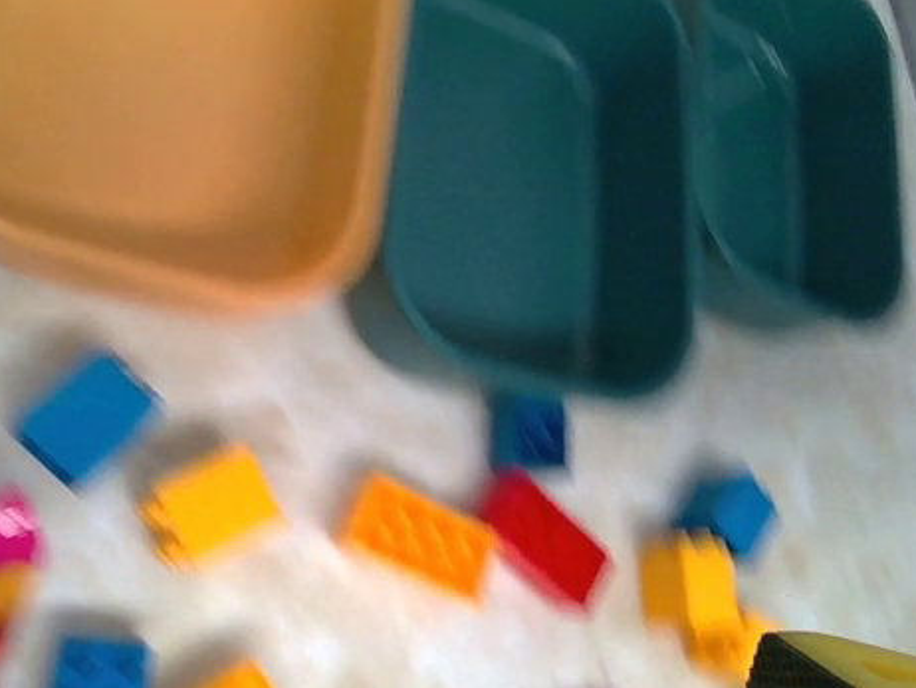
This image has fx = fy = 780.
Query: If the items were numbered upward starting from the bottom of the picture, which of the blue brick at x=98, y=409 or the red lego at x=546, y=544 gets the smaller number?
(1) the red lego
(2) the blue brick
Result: (1)
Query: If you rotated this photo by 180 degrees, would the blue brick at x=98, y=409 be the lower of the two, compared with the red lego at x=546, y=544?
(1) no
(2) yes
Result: (2)
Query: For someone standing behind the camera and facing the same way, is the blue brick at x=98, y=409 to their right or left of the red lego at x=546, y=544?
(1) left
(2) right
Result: (1)
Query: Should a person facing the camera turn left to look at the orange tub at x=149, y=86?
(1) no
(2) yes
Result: (1)
